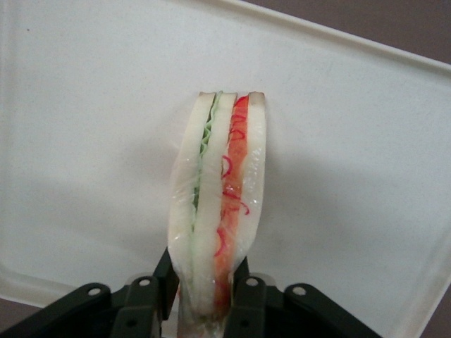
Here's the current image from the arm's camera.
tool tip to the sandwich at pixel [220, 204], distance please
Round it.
About 5 cm from the sandwich at pixel [220, 204].
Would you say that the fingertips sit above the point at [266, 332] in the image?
Yes.
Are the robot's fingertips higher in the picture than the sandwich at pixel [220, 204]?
No.
